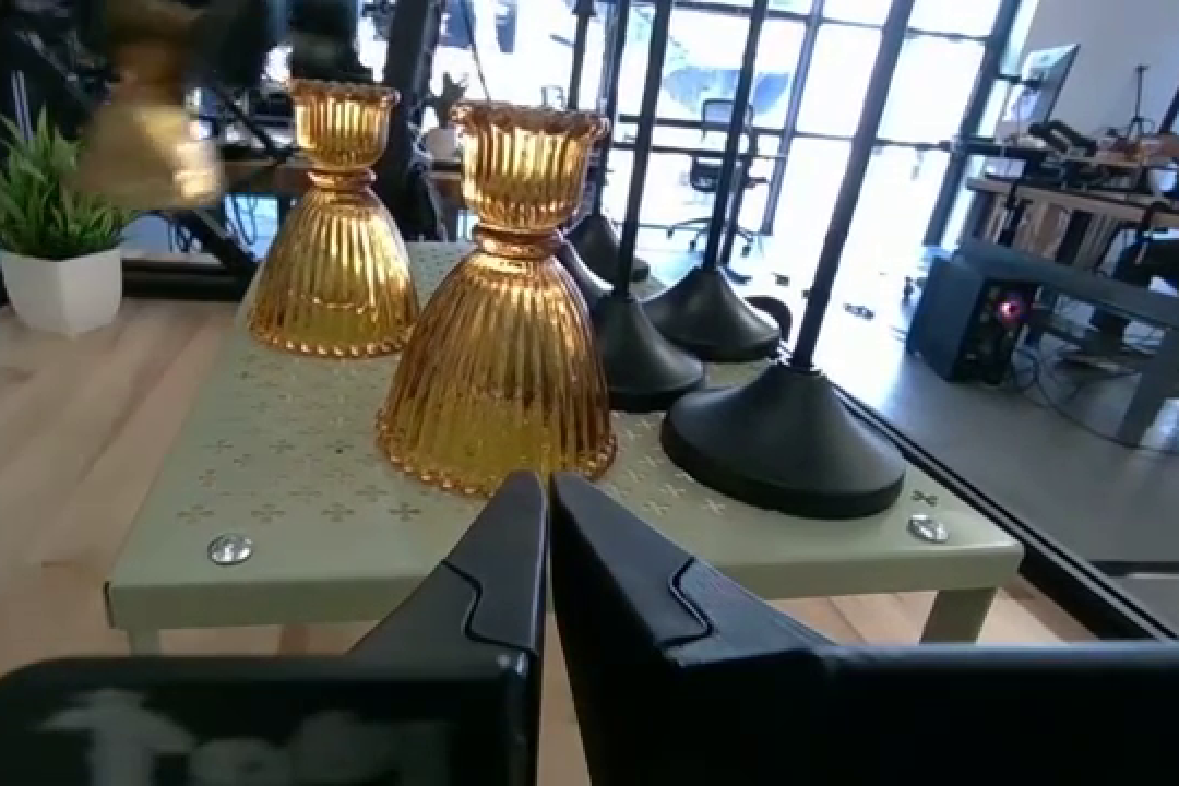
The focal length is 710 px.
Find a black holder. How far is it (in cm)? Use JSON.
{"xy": [701, 315], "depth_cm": 29.3}
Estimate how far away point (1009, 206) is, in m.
3.450
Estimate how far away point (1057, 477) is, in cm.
255.6
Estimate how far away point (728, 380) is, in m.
0.270
